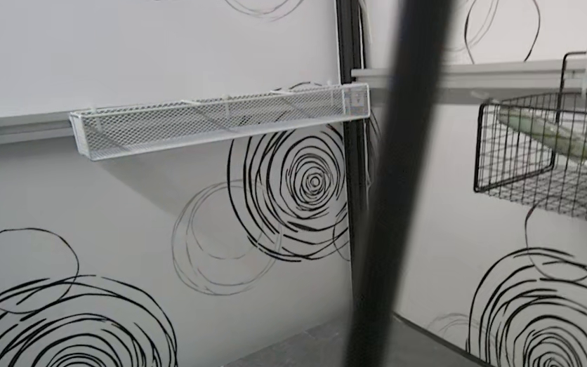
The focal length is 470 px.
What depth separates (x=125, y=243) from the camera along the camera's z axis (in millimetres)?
762

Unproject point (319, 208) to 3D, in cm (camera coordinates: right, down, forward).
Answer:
(5.4, 4.9, 93.2)

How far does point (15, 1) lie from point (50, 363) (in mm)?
460

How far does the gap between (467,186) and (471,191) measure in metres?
0.010

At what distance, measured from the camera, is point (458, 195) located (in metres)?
0.769

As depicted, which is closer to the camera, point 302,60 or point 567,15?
point 567,15

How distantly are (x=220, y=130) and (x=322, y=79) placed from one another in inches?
9.77

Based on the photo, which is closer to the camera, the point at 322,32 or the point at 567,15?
the point at 567,15

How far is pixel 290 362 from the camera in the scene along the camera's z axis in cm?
76.8

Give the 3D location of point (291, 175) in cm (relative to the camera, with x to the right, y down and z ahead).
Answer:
(0.0, -0.9, 89.4)

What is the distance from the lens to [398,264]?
0.059m

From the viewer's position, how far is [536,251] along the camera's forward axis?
25.64 inches

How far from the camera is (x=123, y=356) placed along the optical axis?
2.529ft

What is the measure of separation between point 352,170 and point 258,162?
0.199m

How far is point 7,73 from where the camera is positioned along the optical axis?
2.191ft

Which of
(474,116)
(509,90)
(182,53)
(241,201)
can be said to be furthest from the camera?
(241,201)

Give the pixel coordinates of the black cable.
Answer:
(377,217)

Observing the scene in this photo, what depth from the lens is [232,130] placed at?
0.747m
